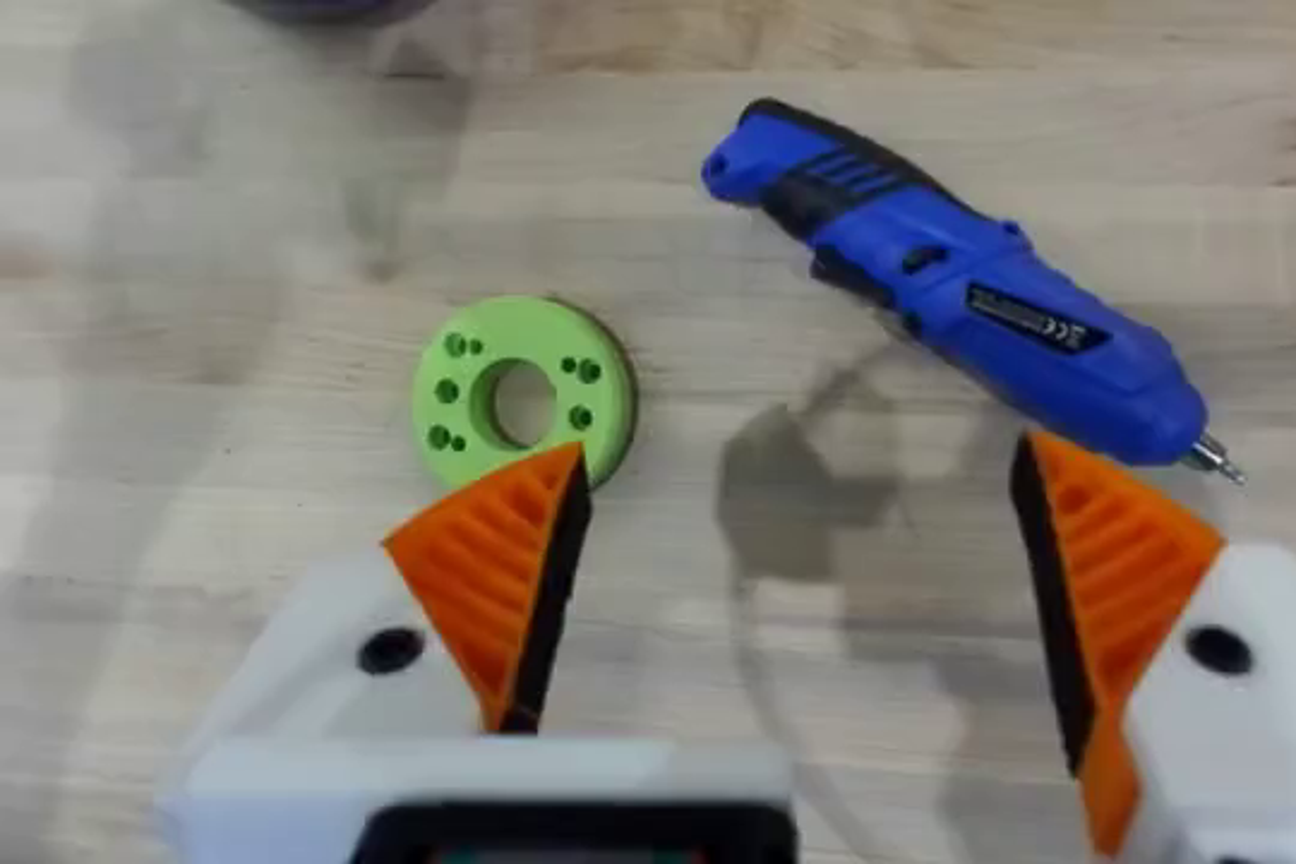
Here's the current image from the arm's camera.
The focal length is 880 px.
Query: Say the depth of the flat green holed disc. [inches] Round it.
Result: From where the picture was taken, the flat green holed disc is about 15 inches away.
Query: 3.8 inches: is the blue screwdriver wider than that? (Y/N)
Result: N
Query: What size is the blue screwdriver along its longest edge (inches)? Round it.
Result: The span of the blue screwdriver along its longest direction is 9 inches.
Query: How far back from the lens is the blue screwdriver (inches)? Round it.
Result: The estimated depth of the blue screwdriver from the camera is 12 inches.
